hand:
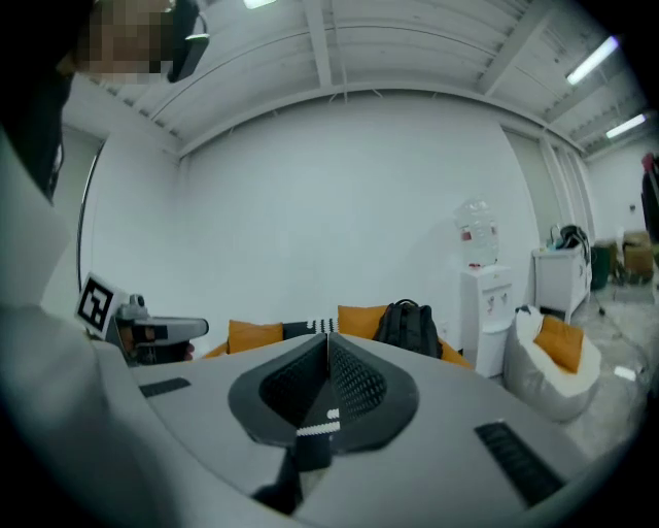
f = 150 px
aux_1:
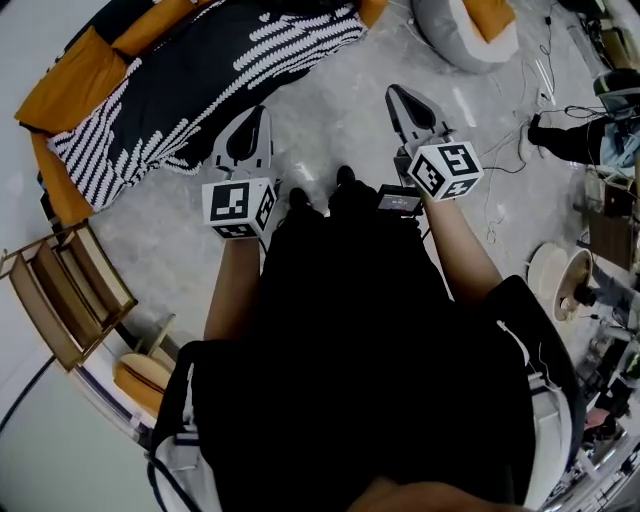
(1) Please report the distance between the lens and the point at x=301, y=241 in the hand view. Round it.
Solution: Around 110 centimeters.
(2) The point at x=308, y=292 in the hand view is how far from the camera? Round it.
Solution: Around 109 centimeters.
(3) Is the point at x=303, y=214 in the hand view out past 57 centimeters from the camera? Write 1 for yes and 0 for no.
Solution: 1
